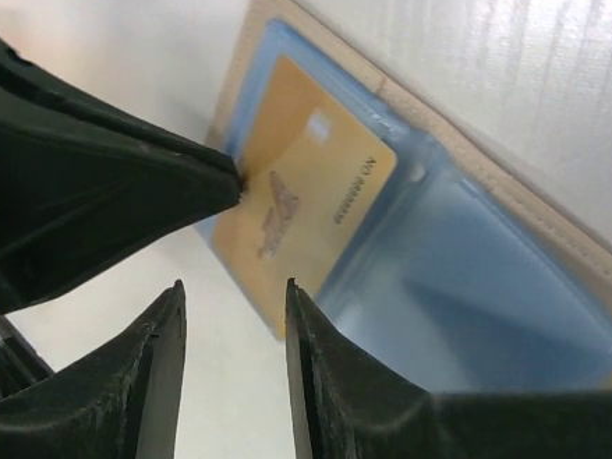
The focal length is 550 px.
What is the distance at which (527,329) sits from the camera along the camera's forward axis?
0.14 meters

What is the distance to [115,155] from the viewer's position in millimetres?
159

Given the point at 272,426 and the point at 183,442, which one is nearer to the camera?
the point at 272,426

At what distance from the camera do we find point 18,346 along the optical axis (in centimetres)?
45.6

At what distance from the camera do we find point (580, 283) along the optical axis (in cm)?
13.3

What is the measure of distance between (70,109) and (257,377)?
128mm

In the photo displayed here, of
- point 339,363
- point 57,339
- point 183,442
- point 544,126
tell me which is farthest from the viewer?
point 57,339

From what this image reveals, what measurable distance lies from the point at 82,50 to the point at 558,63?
0.757 ft

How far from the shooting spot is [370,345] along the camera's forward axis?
0.17 m

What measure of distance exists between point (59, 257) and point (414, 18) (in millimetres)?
131

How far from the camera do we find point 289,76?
0.567 ft

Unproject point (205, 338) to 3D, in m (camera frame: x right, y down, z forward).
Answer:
(-0.046, 0.049, 0.246)

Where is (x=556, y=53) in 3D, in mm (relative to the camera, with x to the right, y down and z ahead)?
(56, -39, 126)

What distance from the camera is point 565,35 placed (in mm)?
124

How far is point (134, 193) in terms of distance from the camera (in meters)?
0.17

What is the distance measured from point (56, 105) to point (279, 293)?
95 mm

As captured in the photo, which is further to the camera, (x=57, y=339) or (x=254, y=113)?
(x=57, y=339)

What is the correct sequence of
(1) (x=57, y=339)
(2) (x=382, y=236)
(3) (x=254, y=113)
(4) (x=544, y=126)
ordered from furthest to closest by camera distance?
(1) (x=57, y=339), (3) (x=254, y=113), (2) (x=382, y=236), (4) (x=544, y=126)

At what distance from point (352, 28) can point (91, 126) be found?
0.270 ft

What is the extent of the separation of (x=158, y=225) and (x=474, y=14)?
11.4cm

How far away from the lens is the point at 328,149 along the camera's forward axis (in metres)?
0.16

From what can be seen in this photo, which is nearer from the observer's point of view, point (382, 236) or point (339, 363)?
point (339, 363)

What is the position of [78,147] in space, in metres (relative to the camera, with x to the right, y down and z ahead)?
(-0.065, -0.024, 0.152)
